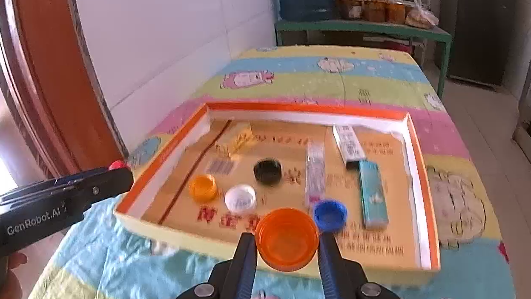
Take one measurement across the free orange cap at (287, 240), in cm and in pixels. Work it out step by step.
True size: about 3.1 cm
Endpoints: (287, 208), (287, 271)
Apparent size = 271 - 208 = 63 px
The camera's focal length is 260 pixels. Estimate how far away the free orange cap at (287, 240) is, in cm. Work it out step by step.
Depth = focal length * true size / apparent size = 260 * 3.1 / 63 = 12.8 cm
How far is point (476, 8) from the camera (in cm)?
132.5
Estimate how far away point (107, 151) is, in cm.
32.4
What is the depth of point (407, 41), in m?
1.67
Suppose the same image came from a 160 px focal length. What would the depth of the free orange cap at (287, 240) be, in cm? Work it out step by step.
Depth = focal length * true size / apparent size = 160 * 3.1 / 63 = 7.9 cm
